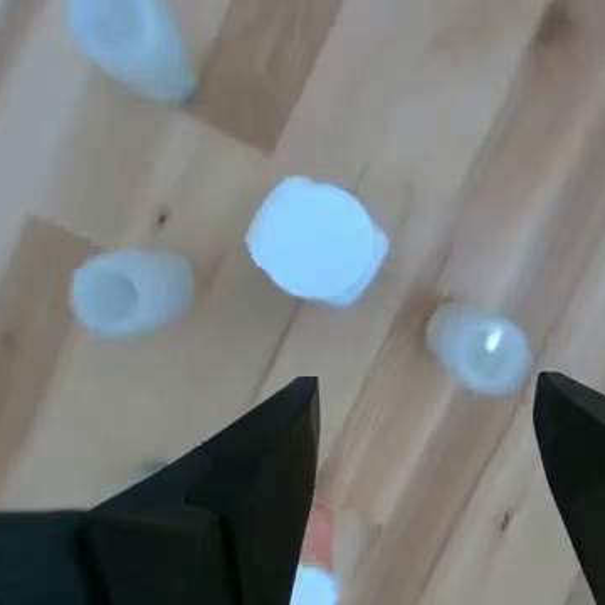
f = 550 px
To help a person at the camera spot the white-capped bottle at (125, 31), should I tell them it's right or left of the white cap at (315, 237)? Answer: left
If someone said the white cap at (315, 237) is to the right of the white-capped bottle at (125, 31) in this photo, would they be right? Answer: yes
